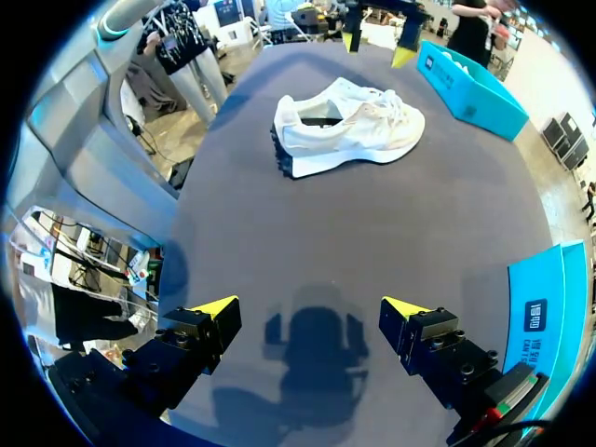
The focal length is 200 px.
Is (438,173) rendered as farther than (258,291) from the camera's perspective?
Yes

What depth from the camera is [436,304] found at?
0.743 ft

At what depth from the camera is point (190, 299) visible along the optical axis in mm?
248

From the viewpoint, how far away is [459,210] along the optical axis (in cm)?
27.4

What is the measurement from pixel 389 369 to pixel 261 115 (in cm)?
53.5

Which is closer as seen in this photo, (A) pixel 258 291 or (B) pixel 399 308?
(B) pixel 399 308

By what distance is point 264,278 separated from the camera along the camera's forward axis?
0.843ft

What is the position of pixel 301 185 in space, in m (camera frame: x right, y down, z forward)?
(-0.016, -0.069, 0.305)

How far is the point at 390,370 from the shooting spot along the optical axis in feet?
0.66

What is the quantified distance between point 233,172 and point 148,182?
407 mm

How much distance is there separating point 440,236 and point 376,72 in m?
0.55

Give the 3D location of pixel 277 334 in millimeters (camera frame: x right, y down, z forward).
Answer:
(-44, 139, 229)

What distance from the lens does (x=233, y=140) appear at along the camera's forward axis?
1.176ft

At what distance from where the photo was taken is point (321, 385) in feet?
0.66

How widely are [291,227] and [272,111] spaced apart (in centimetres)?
29.4

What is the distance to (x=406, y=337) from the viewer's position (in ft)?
0.22

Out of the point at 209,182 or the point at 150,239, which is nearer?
the point at 209,182

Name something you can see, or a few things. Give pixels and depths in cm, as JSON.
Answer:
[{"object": "sneaker", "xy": [349, 126], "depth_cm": 23.6}]
